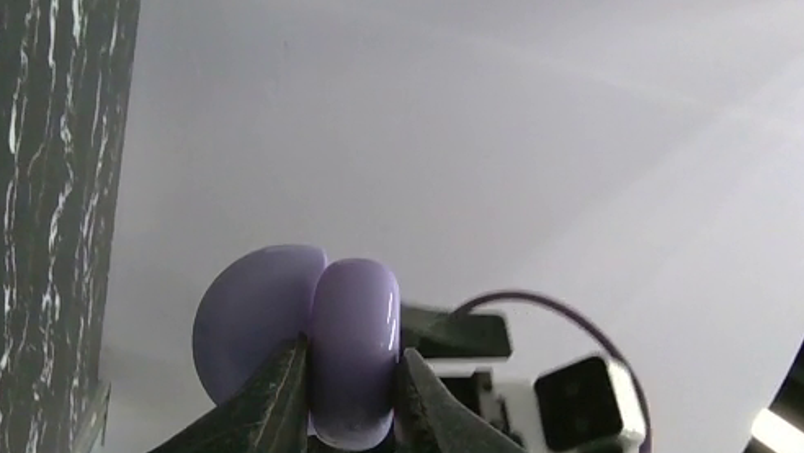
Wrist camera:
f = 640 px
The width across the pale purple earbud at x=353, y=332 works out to two centimetres.
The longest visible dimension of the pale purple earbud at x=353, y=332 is four centimetres.
